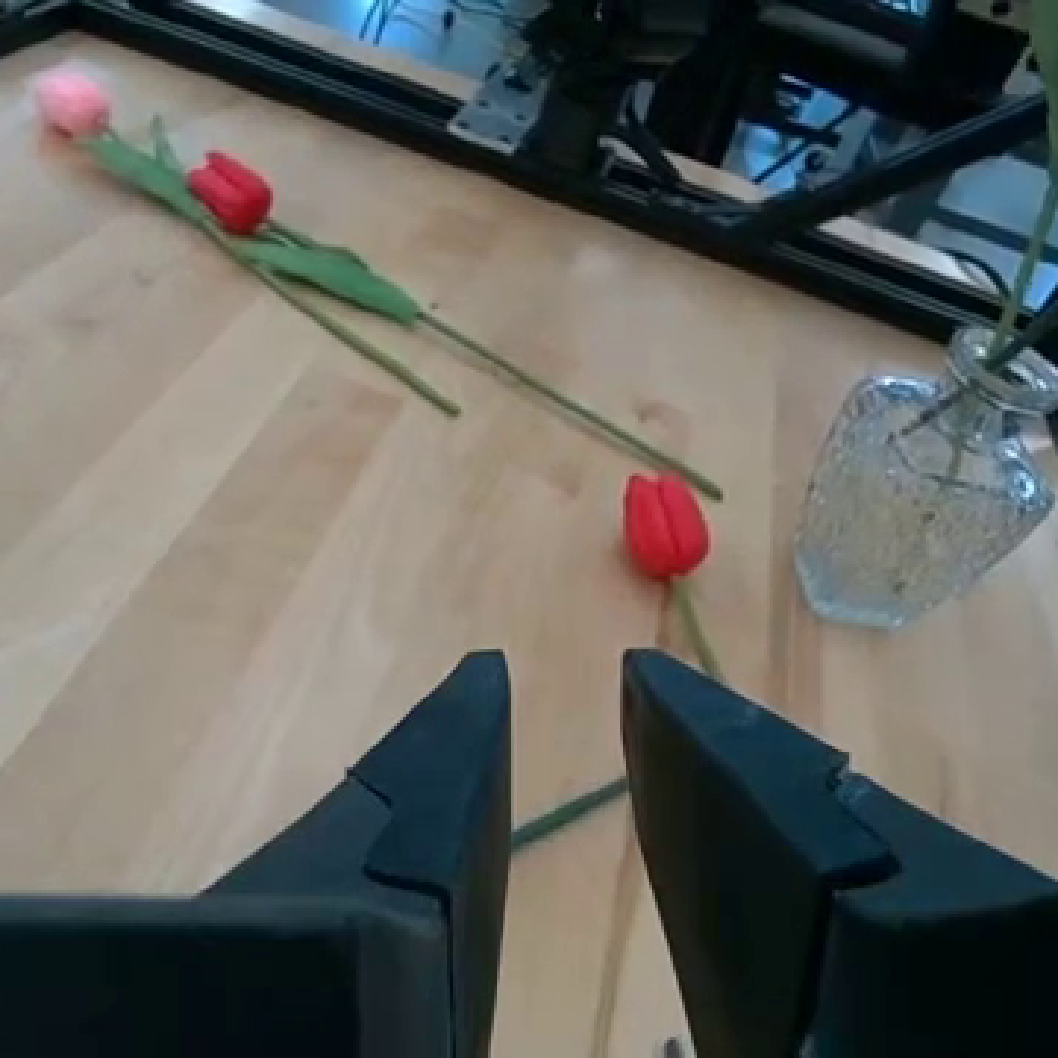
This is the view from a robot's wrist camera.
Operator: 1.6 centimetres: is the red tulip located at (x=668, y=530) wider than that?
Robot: yes
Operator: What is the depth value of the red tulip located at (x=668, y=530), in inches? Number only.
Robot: 15.7
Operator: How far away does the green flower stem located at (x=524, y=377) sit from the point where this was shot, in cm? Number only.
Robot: 49.9
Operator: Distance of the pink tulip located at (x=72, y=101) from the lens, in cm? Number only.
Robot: 55.4
